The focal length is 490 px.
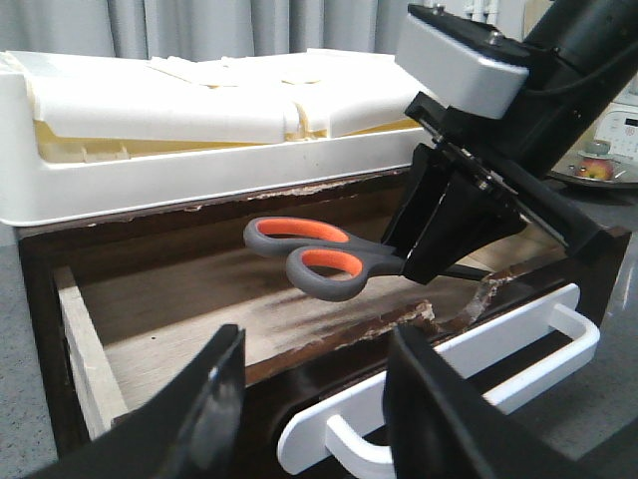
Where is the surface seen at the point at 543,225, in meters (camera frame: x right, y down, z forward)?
(0.110, 0.003, 0.242)

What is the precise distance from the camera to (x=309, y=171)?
31.9cm

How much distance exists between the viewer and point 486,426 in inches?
2.62

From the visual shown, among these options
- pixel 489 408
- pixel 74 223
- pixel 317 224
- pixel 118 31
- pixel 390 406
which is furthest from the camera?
pixel 118 31

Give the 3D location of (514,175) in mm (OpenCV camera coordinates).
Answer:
(98, -22, 249)

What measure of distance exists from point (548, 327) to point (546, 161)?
0.317 feet

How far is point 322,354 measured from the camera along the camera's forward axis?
7.34 inches

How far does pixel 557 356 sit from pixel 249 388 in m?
0.154

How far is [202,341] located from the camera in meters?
0.297

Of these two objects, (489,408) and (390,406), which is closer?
(489,408)

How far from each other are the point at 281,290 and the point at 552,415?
0.267 meters

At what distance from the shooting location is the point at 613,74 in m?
0.235

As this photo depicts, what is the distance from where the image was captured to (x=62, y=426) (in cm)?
27.3

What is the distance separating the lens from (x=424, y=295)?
0.359 m

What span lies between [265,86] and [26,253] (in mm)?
188

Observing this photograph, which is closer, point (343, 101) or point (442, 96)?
point (442, 96)

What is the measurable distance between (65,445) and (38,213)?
13.5cm

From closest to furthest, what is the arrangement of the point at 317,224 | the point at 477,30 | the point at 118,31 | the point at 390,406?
1. the point at 390,406
2. the point at 477,30
3. the point at 317,224
4. the point at 118,31

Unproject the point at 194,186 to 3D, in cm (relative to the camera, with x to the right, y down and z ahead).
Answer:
(-7.1, -1.9, 27.9)

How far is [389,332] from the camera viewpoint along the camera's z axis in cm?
20.6

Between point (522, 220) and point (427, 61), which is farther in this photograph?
point (522, 220)

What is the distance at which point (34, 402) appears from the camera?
0.417 m

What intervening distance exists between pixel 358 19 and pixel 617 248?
2.410ft
